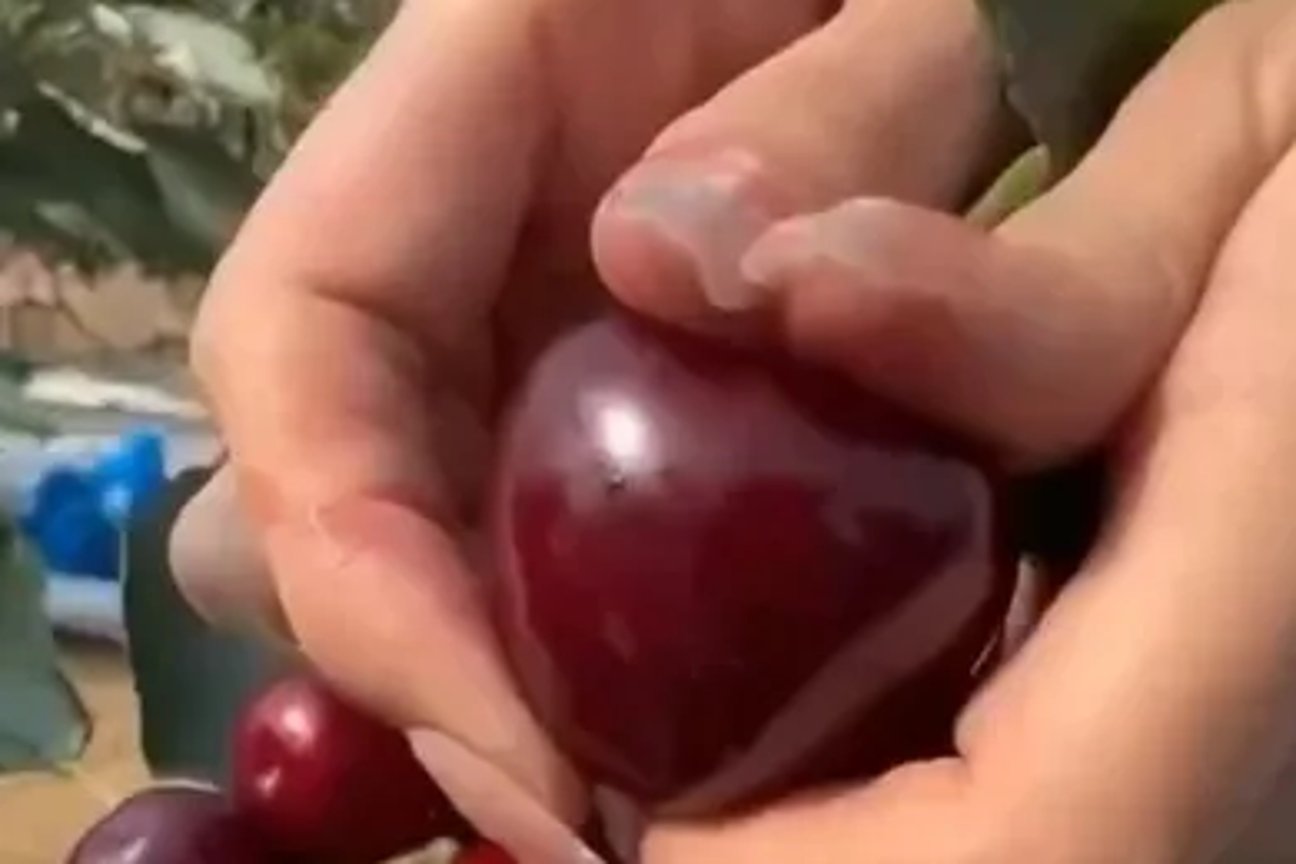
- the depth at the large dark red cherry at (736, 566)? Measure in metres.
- 0.295 metres
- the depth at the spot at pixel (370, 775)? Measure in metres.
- 0.366 metres
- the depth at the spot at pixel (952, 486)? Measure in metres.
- 0.298 metres
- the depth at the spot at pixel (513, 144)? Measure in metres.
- 0.344 metres
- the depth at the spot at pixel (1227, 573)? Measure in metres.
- 0.296 metres
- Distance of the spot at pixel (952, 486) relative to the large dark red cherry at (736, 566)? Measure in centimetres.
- 1.6 centimetres
